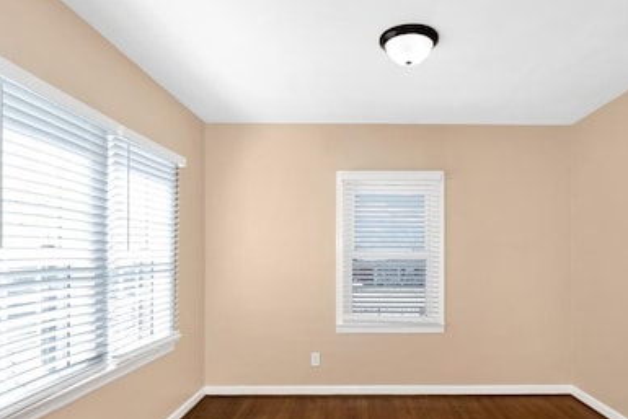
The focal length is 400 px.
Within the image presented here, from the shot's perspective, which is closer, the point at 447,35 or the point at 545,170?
the point at 447,35

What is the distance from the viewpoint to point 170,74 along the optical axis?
3.03 m

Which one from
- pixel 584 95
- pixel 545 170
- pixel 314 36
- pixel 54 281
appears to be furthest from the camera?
pixel 545 170

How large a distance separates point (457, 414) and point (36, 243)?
3.05 meters

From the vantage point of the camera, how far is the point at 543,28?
7.17 ft

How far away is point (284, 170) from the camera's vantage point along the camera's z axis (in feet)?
12.7

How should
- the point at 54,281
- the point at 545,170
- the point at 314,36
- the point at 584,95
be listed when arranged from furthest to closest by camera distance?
1. the point at 545,170
2. the point at 584,95
3. the point at 314,36
4. the point at 54,281

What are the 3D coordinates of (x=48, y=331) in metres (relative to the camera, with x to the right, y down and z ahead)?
(-1.22, 0.59, 1.96)

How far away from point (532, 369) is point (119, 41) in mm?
4105

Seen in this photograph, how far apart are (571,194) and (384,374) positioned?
2476 mm

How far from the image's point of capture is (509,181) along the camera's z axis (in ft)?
11.9

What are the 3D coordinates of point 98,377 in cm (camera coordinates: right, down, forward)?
(-116, 94, 224)

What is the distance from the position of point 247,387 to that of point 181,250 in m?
1.41

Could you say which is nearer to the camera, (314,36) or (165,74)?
(314,36)

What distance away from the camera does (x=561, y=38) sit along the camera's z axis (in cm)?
226

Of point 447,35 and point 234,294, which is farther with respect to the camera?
point 234,294

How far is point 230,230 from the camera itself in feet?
12.7

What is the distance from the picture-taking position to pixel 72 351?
2.10 m

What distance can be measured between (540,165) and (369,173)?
165 cm

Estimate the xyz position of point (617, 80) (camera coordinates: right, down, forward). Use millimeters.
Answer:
(2217, -923, 2736)

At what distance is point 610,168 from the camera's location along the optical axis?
3.00 meters

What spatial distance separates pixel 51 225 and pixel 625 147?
12.3 ft

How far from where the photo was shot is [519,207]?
3594 millimetres
